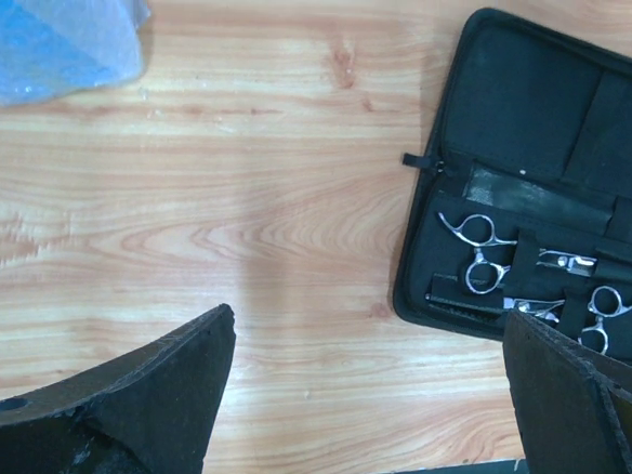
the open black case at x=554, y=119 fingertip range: 26.2 centimeters.
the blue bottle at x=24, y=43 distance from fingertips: 22.5 centimeters.
